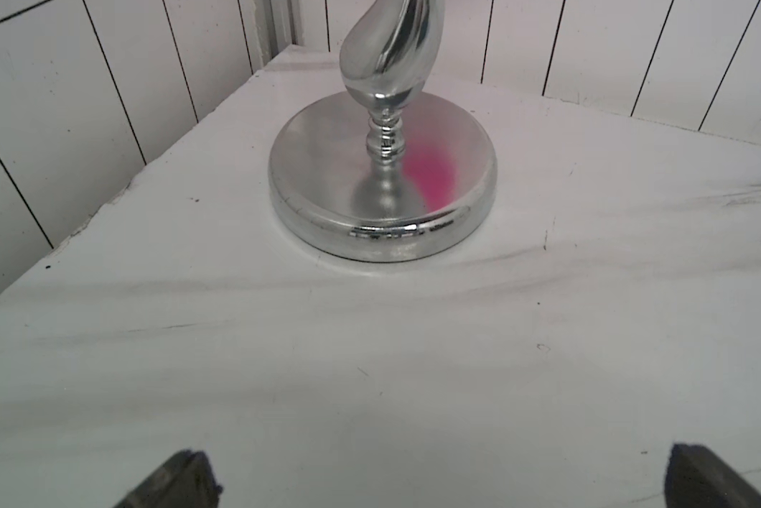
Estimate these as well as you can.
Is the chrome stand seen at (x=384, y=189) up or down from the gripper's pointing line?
down
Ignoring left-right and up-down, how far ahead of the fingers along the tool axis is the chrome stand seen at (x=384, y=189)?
19.0 cm
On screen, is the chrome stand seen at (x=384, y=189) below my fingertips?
no
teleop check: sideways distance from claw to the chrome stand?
left: 2.0 cm
